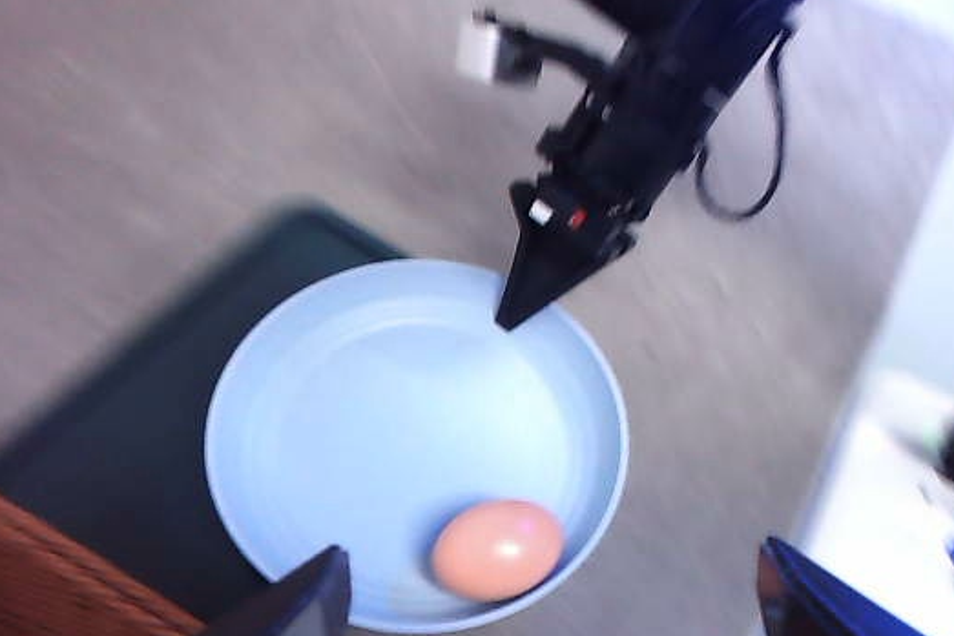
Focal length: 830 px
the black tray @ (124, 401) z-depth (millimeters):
461
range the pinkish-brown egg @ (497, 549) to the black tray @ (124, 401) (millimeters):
236
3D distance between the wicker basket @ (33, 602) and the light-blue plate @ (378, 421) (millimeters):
173
